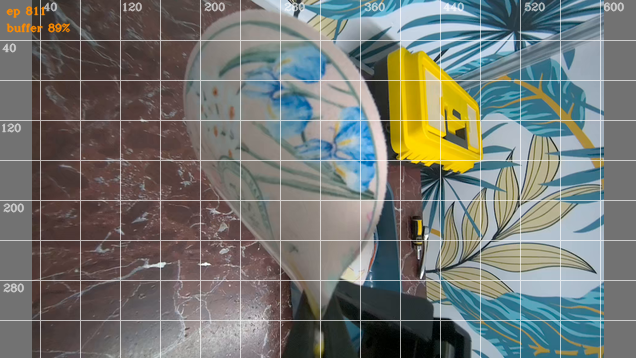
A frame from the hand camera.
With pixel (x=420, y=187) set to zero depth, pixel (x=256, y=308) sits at -36.8cm.
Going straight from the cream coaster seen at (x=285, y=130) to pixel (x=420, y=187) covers 70.7cm.
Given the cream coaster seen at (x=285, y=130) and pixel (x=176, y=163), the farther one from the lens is pixel (x=176, y=163).
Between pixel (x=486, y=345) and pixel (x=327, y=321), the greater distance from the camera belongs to pixel (x=486, y=345).
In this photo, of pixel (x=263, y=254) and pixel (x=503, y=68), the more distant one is pixel (x=503, y=68).
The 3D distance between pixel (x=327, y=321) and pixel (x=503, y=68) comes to 79.4cm.
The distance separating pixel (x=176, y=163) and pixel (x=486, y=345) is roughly 85.6cm.
